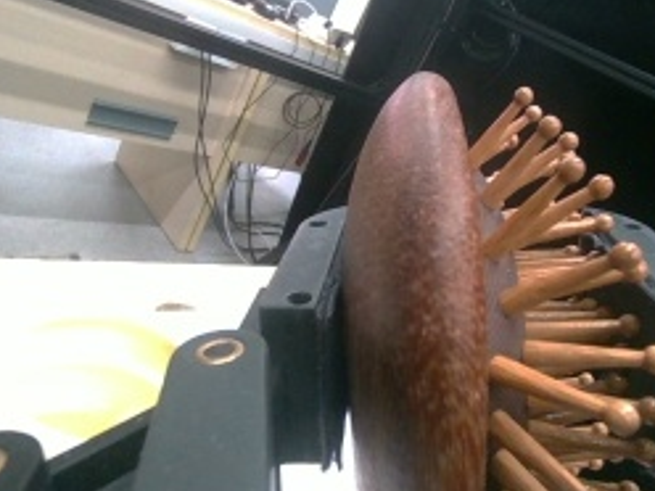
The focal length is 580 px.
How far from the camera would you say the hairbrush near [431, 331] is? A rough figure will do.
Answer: Approx. 0.07 m
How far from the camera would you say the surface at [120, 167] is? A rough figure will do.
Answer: Approx. 2.11 m
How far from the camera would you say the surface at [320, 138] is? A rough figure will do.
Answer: Approx. 1.50 m
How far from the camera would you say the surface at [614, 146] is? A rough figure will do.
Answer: Approx. 1.17 m
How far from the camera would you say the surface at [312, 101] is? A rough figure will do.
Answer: Approx. 1.72 m
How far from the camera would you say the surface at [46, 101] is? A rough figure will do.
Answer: Approx. 1.38 m
